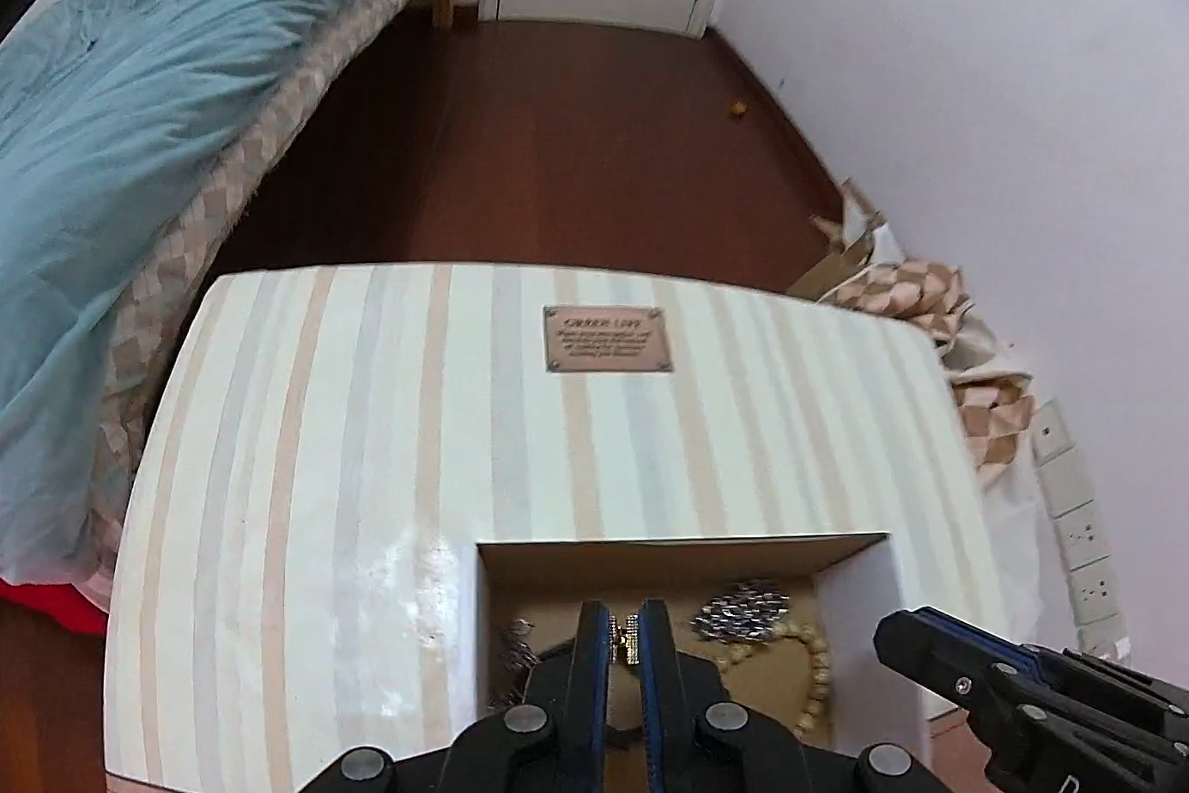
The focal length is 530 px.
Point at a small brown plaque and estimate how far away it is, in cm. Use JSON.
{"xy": [583, 337], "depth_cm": 30.6}
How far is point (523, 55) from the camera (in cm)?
131.9
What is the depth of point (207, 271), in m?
0.348
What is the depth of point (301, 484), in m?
0.239
